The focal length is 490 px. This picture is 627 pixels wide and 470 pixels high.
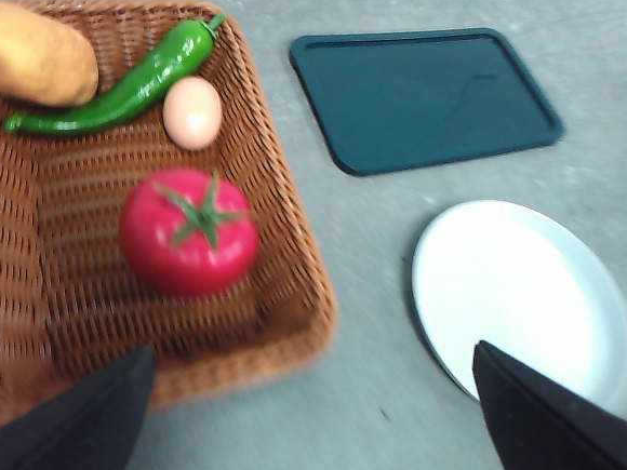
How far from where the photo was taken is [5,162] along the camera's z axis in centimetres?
31.5

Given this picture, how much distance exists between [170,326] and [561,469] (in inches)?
10.75

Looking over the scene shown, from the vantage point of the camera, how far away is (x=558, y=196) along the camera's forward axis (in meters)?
0.481

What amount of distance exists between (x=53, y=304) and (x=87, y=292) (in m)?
0.020

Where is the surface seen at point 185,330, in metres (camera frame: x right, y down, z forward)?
(-0.084, 0.062, 0.321)

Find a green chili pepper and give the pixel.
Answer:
(123, 88)

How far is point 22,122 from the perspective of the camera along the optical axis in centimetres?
32.3

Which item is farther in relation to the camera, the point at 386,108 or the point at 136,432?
the point at 386,108

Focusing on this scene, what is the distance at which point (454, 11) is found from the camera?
584 millimetres

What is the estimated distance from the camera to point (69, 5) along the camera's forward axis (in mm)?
352

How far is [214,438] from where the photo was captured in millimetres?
303

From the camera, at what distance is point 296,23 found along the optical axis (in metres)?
0.503

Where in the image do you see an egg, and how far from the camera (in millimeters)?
[192, 112], 357 millimeters

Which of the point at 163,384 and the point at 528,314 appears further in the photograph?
the point at 528,314

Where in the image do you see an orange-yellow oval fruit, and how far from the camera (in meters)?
[28,55], 0.298 meters

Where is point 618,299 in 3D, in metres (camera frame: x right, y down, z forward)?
(0.256, 0.054, 0.412)

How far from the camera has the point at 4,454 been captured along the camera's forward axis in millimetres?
77

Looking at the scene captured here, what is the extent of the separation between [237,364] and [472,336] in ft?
0.654

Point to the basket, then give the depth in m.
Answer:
(26,293), 0.296 m

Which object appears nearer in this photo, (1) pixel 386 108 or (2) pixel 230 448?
(2) pixel 230 448

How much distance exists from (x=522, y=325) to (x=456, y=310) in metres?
0.058
